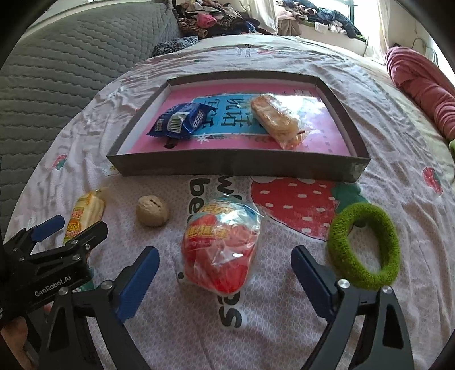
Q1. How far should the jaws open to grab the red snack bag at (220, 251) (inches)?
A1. roughly 1.7 in

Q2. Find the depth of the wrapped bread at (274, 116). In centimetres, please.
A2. roughly 17.6 cm

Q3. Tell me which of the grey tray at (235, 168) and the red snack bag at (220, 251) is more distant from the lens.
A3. the grey tray

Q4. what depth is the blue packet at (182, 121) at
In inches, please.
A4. roughly 7.7 in

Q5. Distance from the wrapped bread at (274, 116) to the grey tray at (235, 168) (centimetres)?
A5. roughly 7.7 cm

